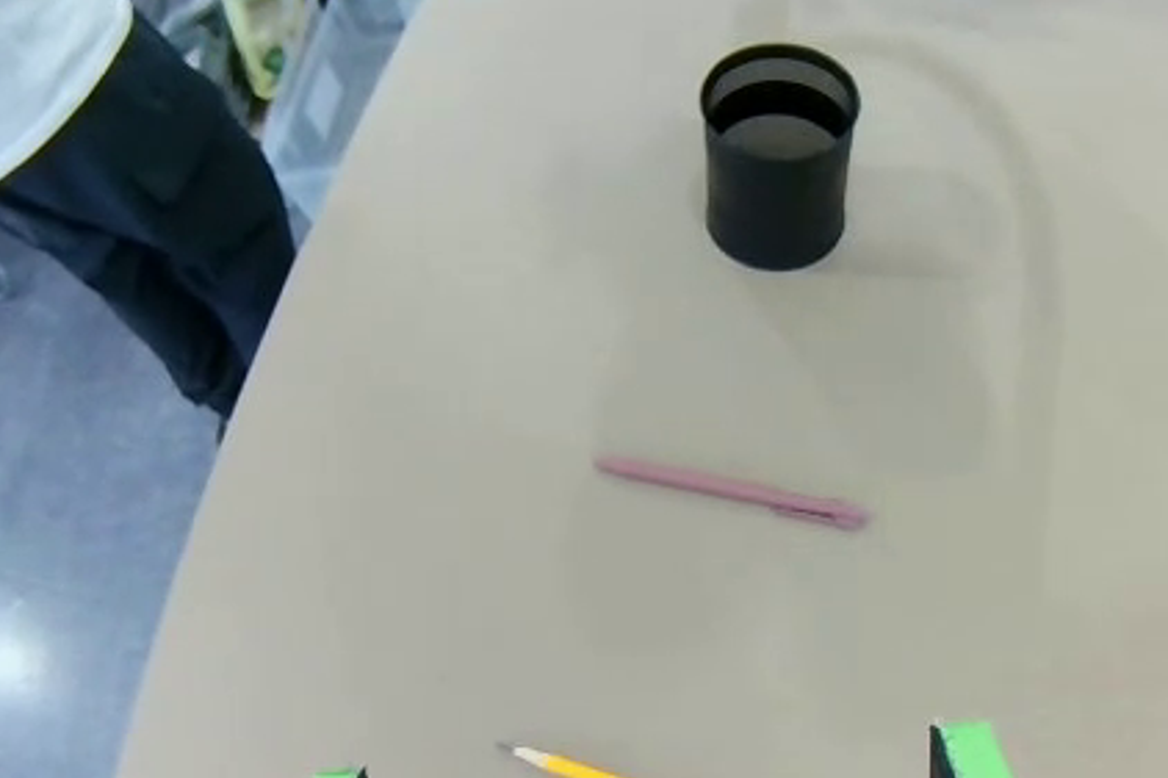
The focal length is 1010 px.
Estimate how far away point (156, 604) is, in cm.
154.9
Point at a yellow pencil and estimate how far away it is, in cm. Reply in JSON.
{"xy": [546, 762], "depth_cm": 46.8}
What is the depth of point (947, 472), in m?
0.508
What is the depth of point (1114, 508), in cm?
49.2
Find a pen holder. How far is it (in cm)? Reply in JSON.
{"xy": [781, 106], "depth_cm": 52.1}
